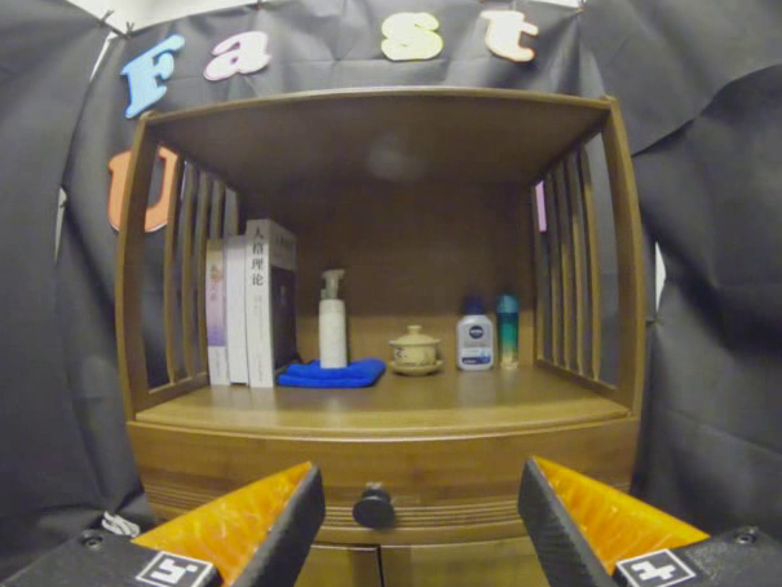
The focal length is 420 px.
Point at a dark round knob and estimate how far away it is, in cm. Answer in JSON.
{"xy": [376, 513], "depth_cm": 30.7}
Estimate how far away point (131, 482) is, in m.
0.903
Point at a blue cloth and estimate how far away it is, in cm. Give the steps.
Position in the image: (301, 375)
Opposite edges: (282, 373), (383, 373)
Apparent size = 383 − 282 = 101 px
Actual size ≈ 14.7 cm
Distance from the camera = focal length × actual size / apparent size = 420 × 14.7 / 101 = 61.1 cm
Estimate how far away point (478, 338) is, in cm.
68.0
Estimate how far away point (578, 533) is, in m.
0.090
